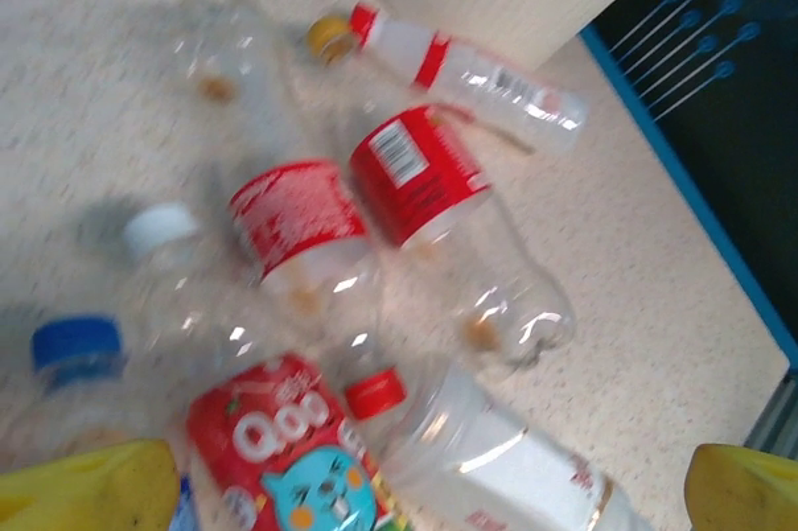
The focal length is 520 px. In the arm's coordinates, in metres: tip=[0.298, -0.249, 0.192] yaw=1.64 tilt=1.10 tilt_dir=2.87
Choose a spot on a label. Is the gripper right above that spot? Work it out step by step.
Label: pixel (295, 473)
Where the gripper would land: (235, 525)
Offset right in the image ≈ 0.014 m
Offset up in the image ≈ 0.018 m
Image right, in the arm's axes = (cos(yaw), sin(yaw)) = (cos(1.64), sin(1.64)) = (-0.069, 0.998)
Image up, in the arm's axes = (-sin(yaw), cos(yaw)) = (-0.998, -0.069)
Move = offset right × image right + offset up × image up = 0.014 × (-0.069, 0.998) + 0.018 × (-0.998, -0.069) = (-0.019, 0.013) m
Goal = tip + move = (0.298, -0.249) + (-0.019, 0.013) = (0.279, -0.236) m
Distance to move = √((-0.019)² + 0.013²) = 0.023 m
Lined up (within 0.02 m)? 0.023 ≥ 0.02, so no
